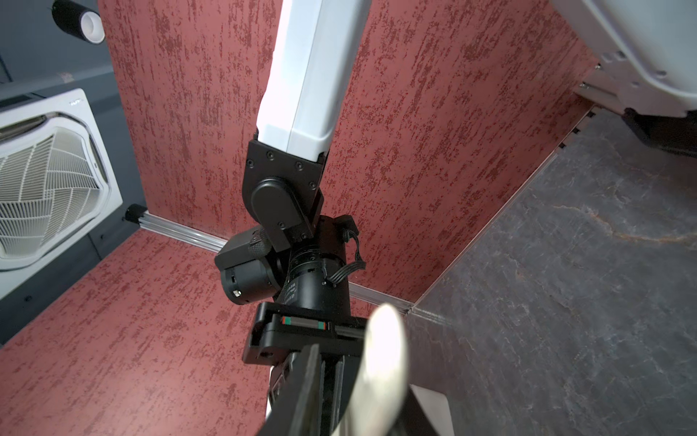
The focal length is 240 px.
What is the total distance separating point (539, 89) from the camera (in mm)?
471

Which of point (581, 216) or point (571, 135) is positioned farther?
point (571, 135)

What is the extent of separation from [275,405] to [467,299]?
1.998 feet

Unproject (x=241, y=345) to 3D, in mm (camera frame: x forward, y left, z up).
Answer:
(660, 282, -326)

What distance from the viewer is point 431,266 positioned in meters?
0.790

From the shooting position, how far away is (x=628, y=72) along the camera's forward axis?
0.174 metres

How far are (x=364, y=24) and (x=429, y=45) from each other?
0.364 metres

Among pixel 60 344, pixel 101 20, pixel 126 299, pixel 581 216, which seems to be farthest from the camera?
pixel 126 299

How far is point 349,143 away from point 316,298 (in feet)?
1.494

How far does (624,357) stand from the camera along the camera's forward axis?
0.286 m

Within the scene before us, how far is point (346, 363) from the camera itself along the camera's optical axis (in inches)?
6.10

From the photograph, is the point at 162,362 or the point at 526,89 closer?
the point at 526,89

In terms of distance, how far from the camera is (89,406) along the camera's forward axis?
1.620 ft

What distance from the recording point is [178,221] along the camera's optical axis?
81.8 centimetres

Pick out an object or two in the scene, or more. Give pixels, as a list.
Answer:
- handle (385, 351)

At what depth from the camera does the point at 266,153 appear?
183 mm

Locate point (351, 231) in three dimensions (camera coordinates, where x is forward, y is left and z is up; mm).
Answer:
(251, -5, -15)

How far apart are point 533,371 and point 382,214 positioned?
433mm
